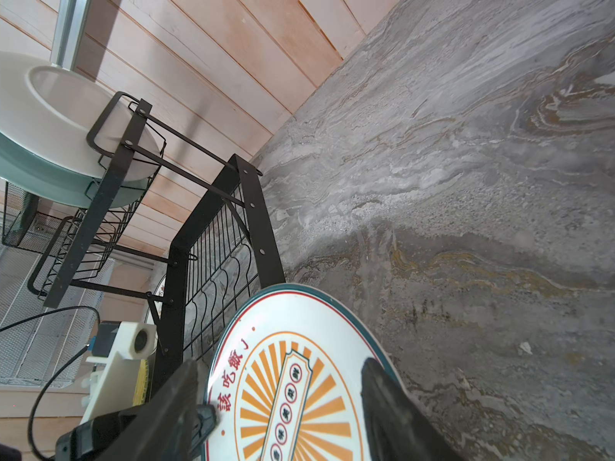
distance from camera to the point at (426, 145)? Round it.
=> approximately 29 centimeters
is the point at (235, 353) further away than 40 centimeters from cam
=> no
Does the point at (70, 371) lie beyond 28 centimeters of the camera?
=> yes
Which lies at a shorter distance from the camera: the point at (375, 136) or the point at (414, 188)?
=> the point at (414, 188)
